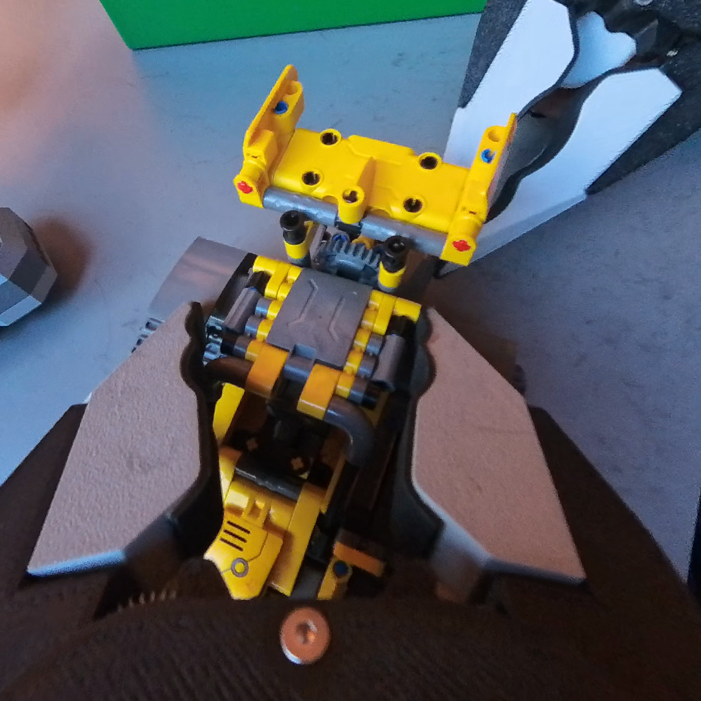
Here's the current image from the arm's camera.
Q: Which is nearest the camera out of the grey table at [31, 152] and the point at [545, 202]?
A: the point at [545, 202]
Q: Which is nearest the camera out of the point at [56, 503] and the point at [627, 376]?
A: the point at [56, 503]
Q: Which is nearest the camera out of the point at [162, 241] and the point at [280, 503]?
A: the point at [280, 503]
Q: Which is nearest the camera out of the point at [207, 27] and the point at [66, 459]?
A: the point at [66, 459]
Q: Tell me how far it is between the grey table at [31, 152] and the point at [66, 459].
A: 281 mm
